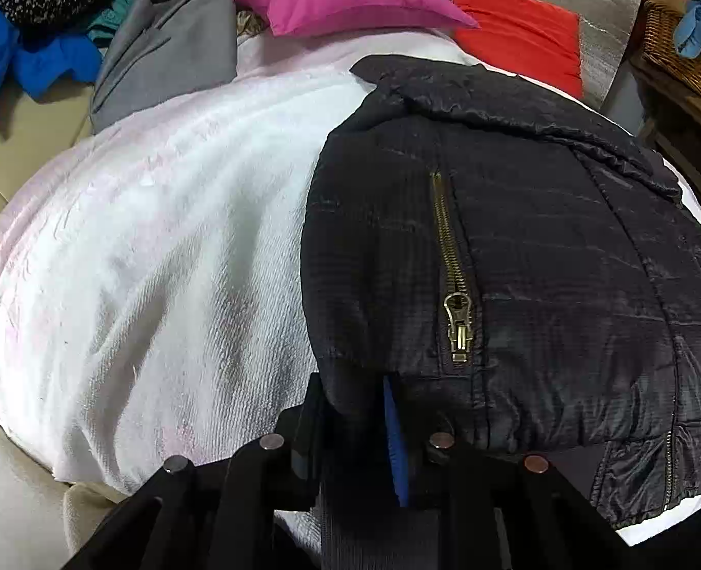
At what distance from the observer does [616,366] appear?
115mm

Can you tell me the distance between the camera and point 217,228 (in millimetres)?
191

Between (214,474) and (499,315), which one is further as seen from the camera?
(499,315)

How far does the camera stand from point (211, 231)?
189 millimetres

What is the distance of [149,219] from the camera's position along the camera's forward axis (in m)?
0.20

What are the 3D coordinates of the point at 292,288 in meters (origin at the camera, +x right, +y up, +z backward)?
(-0.032, -0.002, -0.169)

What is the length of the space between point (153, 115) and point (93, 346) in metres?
0.36

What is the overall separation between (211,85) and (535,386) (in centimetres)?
56.5

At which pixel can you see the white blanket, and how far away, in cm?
(145, 255), 18.2 cm

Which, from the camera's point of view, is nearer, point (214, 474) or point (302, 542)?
point (214, 474)

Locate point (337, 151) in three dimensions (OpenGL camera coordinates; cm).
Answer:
(-0.9, 9.6, -21.1)

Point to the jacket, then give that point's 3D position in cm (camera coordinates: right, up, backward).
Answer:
(531,267), at (9.8, 1.1, -15.1)

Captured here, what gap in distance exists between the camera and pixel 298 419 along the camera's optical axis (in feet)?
0.29

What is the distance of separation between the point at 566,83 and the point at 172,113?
3.025 ft

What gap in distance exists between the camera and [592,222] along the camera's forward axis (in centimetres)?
18.3

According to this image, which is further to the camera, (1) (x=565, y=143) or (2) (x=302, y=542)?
(1) (x=565, y=143)

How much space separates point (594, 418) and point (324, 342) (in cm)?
13.0

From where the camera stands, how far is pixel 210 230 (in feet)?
0.62

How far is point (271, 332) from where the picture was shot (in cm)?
15.3
